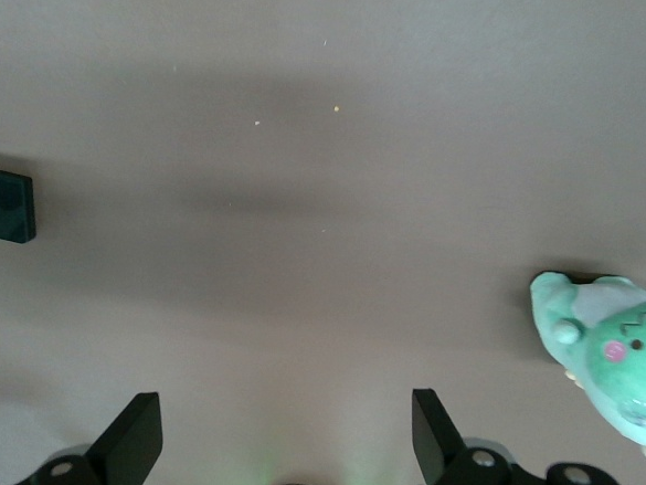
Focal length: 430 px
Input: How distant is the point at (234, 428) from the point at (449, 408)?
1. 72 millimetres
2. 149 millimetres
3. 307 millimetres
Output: 3
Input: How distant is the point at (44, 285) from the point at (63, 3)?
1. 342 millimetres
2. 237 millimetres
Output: 1
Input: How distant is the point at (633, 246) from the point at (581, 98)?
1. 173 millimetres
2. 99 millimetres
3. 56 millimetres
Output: 1
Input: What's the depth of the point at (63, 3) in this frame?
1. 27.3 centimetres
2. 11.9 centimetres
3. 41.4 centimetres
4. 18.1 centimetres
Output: 3
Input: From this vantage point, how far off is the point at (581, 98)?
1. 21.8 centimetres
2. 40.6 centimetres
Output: 2
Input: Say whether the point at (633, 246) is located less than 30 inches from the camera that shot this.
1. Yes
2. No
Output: 1
